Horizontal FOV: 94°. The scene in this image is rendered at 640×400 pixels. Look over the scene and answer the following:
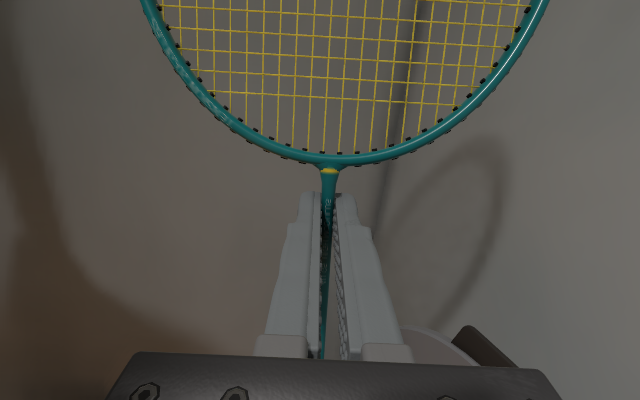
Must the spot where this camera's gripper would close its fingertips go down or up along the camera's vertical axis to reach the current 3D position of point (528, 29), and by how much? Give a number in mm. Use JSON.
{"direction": "up", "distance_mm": 80}

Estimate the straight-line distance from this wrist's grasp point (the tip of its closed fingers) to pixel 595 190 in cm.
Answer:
22.1

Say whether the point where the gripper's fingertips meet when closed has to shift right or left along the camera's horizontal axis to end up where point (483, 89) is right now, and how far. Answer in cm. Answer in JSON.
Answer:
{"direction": "right", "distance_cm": 7.3}

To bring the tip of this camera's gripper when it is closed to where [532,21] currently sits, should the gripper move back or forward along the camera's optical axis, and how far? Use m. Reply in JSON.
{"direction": "back", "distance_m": 0.032}

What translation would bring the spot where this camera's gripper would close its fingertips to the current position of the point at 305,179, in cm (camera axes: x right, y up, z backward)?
(-3.2, 4.3, -41.6)

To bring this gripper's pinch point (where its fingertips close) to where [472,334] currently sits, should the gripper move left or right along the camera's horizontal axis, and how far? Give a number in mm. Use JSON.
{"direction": "right", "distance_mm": 117}

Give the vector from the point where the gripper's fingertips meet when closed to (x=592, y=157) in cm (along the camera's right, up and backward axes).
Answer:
(21.0, 3.7, -6.9)

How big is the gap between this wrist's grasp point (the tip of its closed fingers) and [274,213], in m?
0.444

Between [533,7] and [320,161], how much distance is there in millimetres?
119

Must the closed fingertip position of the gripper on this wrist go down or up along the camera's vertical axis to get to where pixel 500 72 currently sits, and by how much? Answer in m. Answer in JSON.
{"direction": "up", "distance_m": 0.062}

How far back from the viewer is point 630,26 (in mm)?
215

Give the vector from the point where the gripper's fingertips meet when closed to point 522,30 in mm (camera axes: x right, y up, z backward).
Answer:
(89, 81, 30)

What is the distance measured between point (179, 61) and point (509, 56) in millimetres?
153

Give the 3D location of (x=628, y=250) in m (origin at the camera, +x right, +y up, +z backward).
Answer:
(0.217, -0.036, -0.212)

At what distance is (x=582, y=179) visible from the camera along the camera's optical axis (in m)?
0.244

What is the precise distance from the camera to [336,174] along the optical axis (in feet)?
0.493

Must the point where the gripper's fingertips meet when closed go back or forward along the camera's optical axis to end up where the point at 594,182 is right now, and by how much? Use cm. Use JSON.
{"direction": "forward", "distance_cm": 6.7}

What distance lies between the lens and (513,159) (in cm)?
31.0

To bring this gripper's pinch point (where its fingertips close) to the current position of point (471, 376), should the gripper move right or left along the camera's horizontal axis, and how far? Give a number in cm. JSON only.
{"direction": "right", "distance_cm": 2.5}
